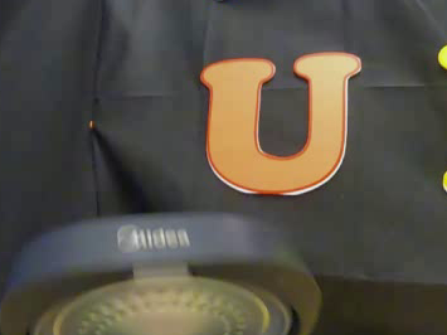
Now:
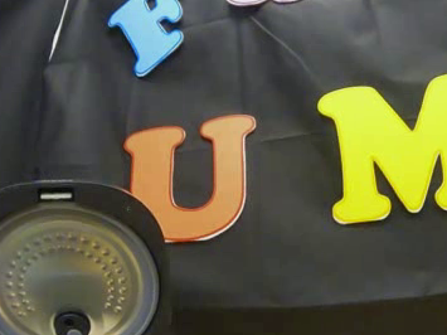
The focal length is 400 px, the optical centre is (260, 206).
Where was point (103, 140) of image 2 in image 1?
[176, 69]
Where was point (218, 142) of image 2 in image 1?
[315, 83]
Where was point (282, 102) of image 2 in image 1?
[394, 45]
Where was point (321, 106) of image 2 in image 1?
[442, 57]
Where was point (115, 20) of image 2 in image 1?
out of view
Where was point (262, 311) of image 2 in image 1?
[350, 282]
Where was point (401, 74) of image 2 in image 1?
out of view
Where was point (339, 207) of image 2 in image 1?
out of view
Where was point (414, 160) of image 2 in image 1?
out of view
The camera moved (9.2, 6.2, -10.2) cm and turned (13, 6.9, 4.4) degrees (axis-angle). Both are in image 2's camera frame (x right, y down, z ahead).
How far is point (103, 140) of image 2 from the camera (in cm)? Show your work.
In image 1: (176, 69)
Lens distortion: too large to triangulate
Depth ≈ 92.8 cm
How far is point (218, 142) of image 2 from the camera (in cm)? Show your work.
In image 1: (315, 83)
Lens distortion: too large to triangulate
Depth ≈ 84.5 cm
